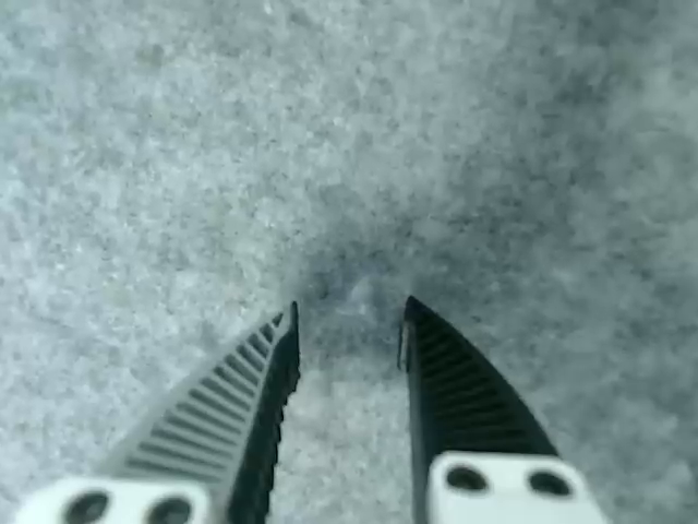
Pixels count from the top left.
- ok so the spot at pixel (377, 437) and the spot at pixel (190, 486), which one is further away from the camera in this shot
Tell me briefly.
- Looks like the spot at pixel (377, 437).
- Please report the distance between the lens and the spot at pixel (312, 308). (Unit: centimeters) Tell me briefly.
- Depth: 12.5 cm.
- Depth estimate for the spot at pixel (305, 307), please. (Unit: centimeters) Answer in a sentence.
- I'd say 12.6 cm.
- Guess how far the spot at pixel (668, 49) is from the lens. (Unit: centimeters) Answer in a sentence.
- The camera is 10.5 cm from the spot at pixel (668, 49).
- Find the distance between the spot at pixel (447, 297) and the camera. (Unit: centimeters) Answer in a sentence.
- The depth is 12.2 cm.
